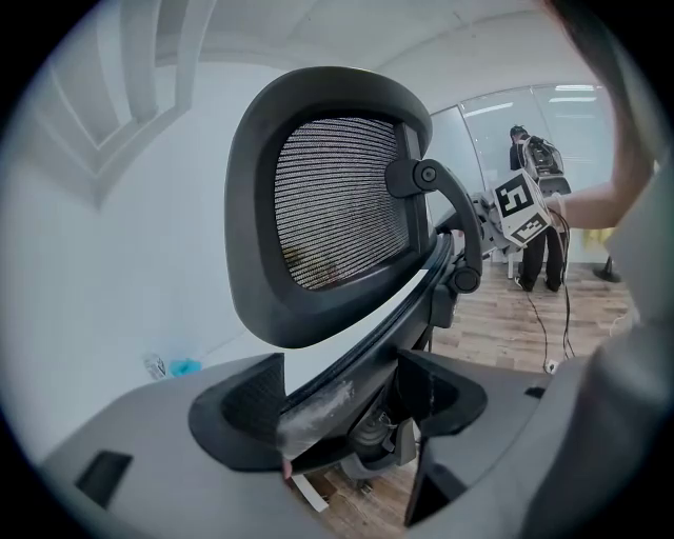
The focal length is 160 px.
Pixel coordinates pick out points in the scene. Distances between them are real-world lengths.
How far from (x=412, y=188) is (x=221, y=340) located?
86.4 cm

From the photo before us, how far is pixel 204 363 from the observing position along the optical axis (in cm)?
50.8

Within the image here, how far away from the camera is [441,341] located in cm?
111.1

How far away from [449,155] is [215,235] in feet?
8.969

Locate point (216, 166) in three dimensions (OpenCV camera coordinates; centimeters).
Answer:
(-56.4, -48.2, 54.5)

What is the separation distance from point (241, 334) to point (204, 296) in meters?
0.247

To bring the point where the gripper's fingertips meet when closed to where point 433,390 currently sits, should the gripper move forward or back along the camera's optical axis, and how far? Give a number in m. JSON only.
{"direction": "back", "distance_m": 0.054}

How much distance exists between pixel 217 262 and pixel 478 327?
6.154 ft

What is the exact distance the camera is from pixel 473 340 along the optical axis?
990mm

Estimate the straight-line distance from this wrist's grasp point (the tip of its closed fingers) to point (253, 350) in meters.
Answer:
0.623

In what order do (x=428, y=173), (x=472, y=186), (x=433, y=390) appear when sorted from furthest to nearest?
(x=472, y=186) > (x=428, y=173) > (x=433, y=390)

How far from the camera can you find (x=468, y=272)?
0.389ft

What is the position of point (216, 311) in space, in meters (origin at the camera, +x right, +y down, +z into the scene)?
(-0.542, 0.177, 0.591)

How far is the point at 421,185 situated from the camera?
117mm

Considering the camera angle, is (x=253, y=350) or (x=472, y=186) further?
(x=472, y=186)

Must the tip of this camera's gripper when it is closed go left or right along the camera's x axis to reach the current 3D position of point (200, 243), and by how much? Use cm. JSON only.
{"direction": "left", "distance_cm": 59.2}

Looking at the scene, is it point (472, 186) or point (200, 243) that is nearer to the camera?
point (200, 243)

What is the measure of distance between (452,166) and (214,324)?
293.6cm

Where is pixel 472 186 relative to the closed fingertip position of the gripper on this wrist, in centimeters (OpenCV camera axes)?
(181.6, -120.9, 152.7)

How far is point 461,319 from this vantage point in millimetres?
1229

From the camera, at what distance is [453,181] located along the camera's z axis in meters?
0.108

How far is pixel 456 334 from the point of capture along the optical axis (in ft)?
3.650

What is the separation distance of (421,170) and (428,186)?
0.016 m

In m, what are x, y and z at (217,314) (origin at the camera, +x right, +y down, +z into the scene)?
(-0.540, 0.192, 0.594)

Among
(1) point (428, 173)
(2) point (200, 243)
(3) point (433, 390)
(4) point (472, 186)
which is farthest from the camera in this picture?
(4) point (472, 186)

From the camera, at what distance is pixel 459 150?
151.7cm

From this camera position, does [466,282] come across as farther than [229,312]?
No
